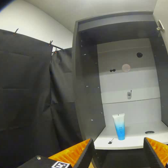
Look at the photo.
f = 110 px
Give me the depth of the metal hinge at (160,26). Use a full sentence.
Relative to the camera, the metal hinge at (160,26) sits at a depth of 26.9 centimetres.
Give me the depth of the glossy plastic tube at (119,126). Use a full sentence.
Relative to the camera, the glossy plastic tube at (119,126) sits at a depth of 36.7 centimetres.
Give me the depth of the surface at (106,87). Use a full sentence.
Relative to the camera, the surface at (106,87) sits at a depth of 62.3 centimetres.
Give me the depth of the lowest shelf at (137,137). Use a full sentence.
Relative to the camera, the lowest shelf at (137,137) sits at a depth of 34.0 centimetres.
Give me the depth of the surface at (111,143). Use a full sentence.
Relative to the camera, the surface at (111,143) sits at a depth of 34.9 centimetres.
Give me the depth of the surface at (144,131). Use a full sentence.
Relative to the camera, the surface at (144,131) sits at a depth of 38.6 centimetres.
